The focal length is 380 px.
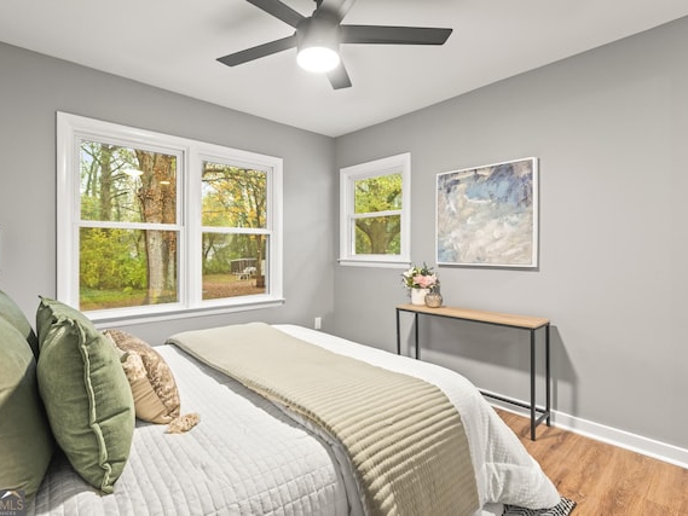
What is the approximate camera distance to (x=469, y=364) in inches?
125

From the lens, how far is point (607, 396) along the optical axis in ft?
8.20

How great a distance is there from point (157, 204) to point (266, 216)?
1075 mm

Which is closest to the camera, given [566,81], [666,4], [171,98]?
[666,4]

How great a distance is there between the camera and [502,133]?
117 inches

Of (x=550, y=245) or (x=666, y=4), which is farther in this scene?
(x=550, y=245)

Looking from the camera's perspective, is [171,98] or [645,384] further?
[171,98]

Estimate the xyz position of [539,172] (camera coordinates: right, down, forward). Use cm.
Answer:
(143, -63, 278)

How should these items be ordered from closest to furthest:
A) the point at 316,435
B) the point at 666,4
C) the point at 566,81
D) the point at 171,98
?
the point at 316,435 < the point at 666,4 < the point at 566,81 < the point at 171,98

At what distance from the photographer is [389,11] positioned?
213cm

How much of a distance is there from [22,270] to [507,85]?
12.2 feet

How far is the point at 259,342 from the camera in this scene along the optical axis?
2218 millimetres

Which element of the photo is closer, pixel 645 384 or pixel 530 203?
pixel 645 384

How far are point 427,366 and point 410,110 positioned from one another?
2567 millimetres

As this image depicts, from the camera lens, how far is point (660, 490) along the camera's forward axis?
200 centimetres

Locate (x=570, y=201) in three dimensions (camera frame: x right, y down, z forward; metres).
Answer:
(1.56, -0.39, 2.64)

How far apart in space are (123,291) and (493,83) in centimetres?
340

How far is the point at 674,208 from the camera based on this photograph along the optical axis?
2246 mm

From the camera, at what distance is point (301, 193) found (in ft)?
13.4

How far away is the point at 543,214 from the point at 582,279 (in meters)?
0.52

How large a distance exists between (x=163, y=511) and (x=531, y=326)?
2.30 m

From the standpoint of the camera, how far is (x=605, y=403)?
2.51 metres

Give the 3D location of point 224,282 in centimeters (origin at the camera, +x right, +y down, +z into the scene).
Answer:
(-116, 23, 360)
